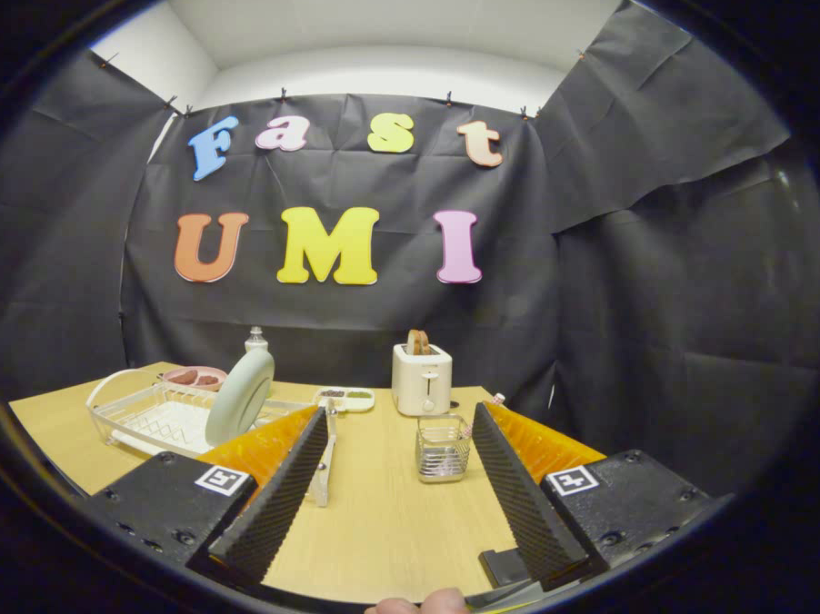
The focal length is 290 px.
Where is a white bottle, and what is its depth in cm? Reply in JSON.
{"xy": [255, 340], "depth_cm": 66.5}
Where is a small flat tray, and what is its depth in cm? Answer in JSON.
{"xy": [346, 400], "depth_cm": 68.2}
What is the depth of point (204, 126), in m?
0.847
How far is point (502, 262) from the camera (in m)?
1.051
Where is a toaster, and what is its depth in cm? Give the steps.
Position in the image: (423, 379)
Edge pixels: (392, 380), (451, 380)
Apparent size = 451 - 392 = 59 px
Physical size ≈ 13.4 cm
Distance from the camera = focal length · physical size / apparent size = 290 · 13.4 / 59 = 65.9 cm
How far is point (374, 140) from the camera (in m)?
0.989
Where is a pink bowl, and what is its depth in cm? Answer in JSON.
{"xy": [204, 379], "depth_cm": 66.3}
